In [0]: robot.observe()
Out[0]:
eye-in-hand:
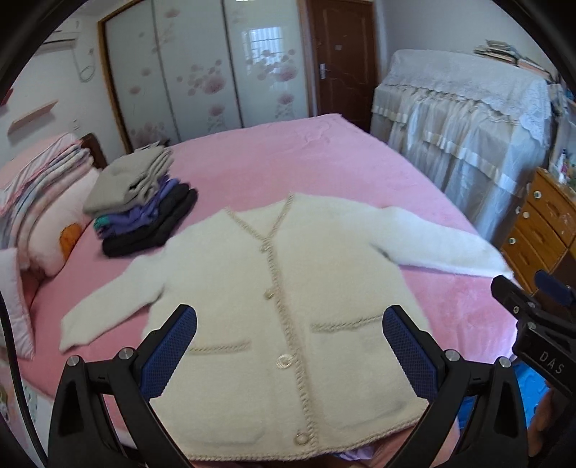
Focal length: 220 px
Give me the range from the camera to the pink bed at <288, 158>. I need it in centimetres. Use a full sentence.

The depth of the pink bed at <288, 158> is 88.7 cm.

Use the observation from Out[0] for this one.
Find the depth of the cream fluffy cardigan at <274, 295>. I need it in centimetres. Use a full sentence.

The depth of the cream fluffy cardigan at <274, 295> is 40.9 cm.

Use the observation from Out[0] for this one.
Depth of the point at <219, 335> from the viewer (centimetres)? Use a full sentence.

Seen from the camera, the point at <219, 335> lies at a depth of 35.7 cm.

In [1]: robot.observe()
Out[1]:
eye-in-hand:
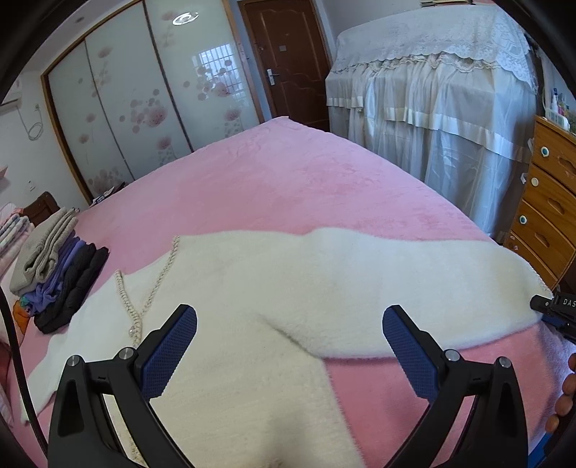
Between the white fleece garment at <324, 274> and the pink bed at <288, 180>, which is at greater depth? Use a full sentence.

In this photo, of the white fleece garment at <324, 274> and the pink bed at <288, 180>, the more distant one is the pink bed.

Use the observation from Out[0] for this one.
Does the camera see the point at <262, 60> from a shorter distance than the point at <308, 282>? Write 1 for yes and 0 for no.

0

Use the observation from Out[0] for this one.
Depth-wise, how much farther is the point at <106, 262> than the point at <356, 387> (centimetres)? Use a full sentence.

Behind the point at <356, 387>, at a greater camera distance, sits the point at <106, 262>, by 27.0 cm.

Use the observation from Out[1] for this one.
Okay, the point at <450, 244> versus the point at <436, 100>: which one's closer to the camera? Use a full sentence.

From the camera's viewpoint, the closer of the point at <450, 244> and the point at <436, 100> is the point at <450, 244>.

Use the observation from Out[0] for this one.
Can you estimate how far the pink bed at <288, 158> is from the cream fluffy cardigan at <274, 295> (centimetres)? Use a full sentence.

The distance of the cream fluffy cardigan at <274, 295> from the pink bed at <288, 158> is about 66.1 cm.

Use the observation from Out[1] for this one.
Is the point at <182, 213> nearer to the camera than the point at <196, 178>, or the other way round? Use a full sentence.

Comparing the point at <196, 178> and the point at <182, 213>, the smaller distance from the camera belongs to the point at <182, 213>.

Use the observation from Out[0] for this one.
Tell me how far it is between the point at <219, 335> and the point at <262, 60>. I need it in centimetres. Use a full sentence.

The vector from the point at <219, 335> to the point at <262, 60> has a length of 226.3 cm.

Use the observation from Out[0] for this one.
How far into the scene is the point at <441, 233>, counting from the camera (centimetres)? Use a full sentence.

The z-distance from the camera to the point at <441, 233> is 47.4 cm.

